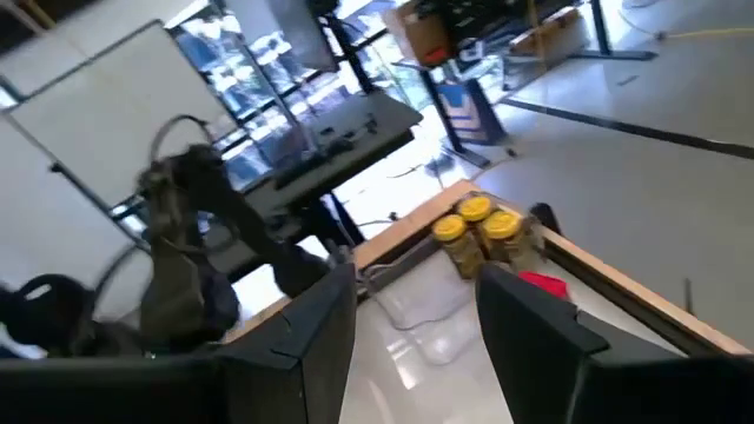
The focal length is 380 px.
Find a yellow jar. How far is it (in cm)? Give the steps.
Pixel: (451, 233)
Endpoints: (449, 254), (473, 237)
Apparent span = √((473 − 449)² + (254 − 237)²) = 29 px
Real span ≈ 4.7 cm
Depth = focal length × real span / apparent span = 380 × 4.7 / 29 = 61.6 cm
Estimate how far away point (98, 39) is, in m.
2.76
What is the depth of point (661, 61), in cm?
257.3
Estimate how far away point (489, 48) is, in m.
3.55
